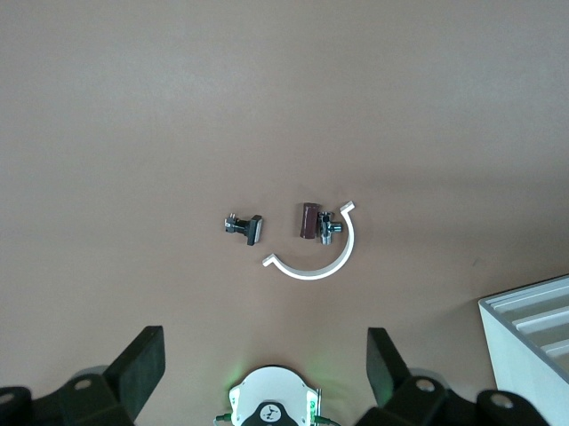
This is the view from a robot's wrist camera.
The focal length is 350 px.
The spot at (4, 197) appears at a camera distance of 632 mm.
The spot at (386, 169) appears at a camera distance of 608 mm.
The spot at (31, 97) appears at a camera distance of 584 mm.
The spot at (140, 311) appears at a camera distance of 691 mm.
The spot at (186, 130) appears at a camera distance of 595 mm.
The spot at (63, 396) appears at a camera distance of 100 mm.
The spot at (237, 241) has a depth from the camera of 649 mm.
Straight-line distance, the spot at (186, 130) to the spot at (63, 396): 547 mm.
